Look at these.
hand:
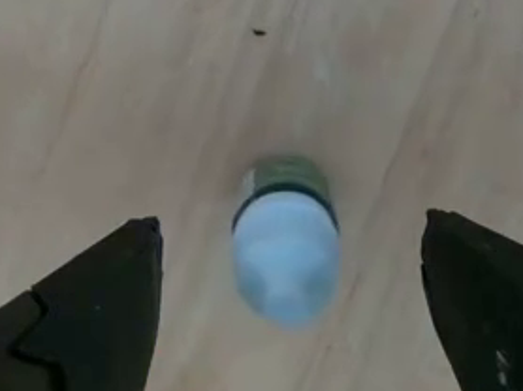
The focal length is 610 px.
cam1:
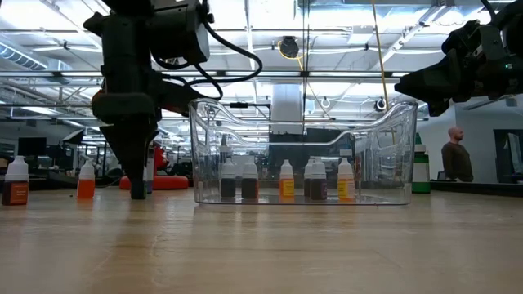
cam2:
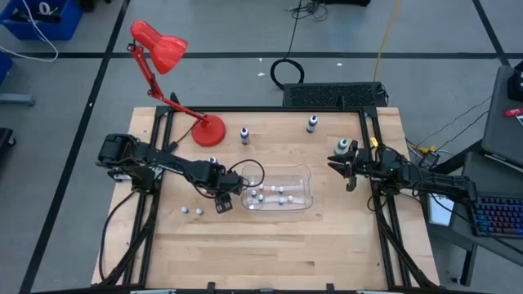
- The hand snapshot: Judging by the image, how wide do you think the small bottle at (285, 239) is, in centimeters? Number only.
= 1.7
